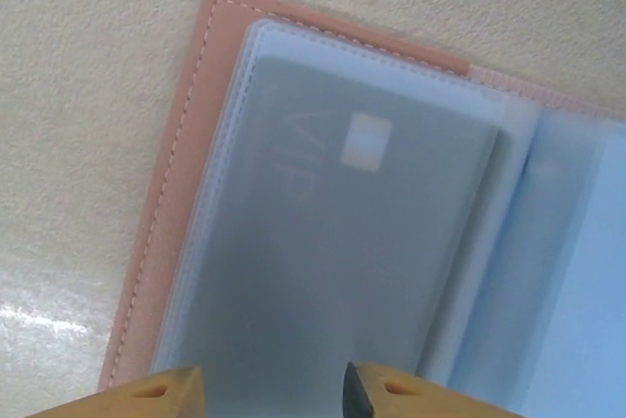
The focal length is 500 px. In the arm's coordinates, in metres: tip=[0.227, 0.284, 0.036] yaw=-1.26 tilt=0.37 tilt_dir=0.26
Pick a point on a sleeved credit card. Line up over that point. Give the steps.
Sleeved credit card: at (340, 275)
Going straight down, the gripper lands at: (276, 363)
Gap right in the image ≈ 0.014 m
Gap up in the image ≈ 0.018 m
Image right, in the arm's axes = (cos(yaw), sin(yaw)) = (cos(-1.26), sin(-1.26)) = (0.306, -0.952)
Image up, in the arm's axes = (-sin(yaw), cos(yaw)) = (0.952, 0.306)
Move = gap right × image right + gap up × image up = 0.014 × (0.306, -0.952) + 0.018 × (0.952, 0.306) = (0.021, -0.008) m
Target = tip + move = (0.227, 0.284) + (0.021, -0.008) = (0.248, 0.276) m
Distance to move = √(0.021² + (-0.008)²) = 0.022 m
Already lined up (within 0.02 m)? 0.022 ≥ 0.02, so no
